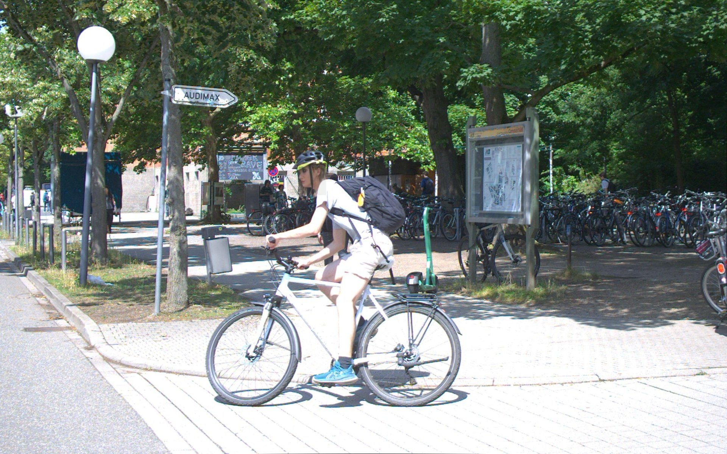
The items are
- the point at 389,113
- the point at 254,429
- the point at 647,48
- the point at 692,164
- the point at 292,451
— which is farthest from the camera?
the point at 389,113

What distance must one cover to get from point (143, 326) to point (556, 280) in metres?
6.77

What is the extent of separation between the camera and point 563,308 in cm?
1473

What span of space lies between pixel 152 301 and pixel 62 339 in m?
2.81

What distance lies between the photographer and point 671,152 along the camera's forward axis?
1877 inches

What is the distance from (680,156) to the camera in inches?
1896

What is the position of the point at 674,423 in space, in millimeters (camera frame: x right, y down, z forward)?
(1947, 1244, 8065)

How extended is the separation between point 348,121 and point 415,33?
28.1 metres

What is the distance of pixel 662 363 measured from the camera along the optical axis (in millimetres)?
10238

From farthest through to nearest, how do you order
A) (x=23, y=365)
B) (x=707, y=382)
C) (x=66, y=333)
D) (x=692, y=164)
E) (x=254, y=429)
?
(x=692, y=164) > (x=66, y=333) > (x=23, y=365) > (x=707, y=382) > (x=254, y=429)

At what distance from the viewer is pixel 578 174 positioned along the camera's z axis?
54.9m

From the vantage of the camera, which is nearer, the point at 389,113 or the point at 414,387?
the point at 414,387

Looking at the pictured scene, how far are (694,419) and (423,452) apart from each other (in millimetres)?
1872

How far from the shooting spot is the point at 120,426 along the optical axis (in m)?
8.50

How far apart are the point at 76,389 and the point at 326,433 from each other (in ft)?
9.19

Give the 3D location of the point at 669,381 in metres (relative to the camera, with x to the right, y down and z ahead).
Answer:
(2.26, 1.16, 9.50)

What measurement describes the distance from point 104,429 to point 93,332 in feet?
20.4

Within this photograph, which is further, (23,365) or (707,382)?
(23,365)

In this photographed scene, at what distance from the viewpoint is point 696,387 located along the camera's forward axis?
29.9 ft

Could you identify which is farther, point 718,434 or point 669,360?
point 669,360

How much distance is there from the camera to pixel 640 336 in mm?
11996

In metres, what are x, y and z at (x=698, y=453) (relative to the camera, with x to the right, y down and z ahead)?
(1.90, 1.29, 7.31)

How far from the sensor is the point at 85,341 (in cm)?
1360
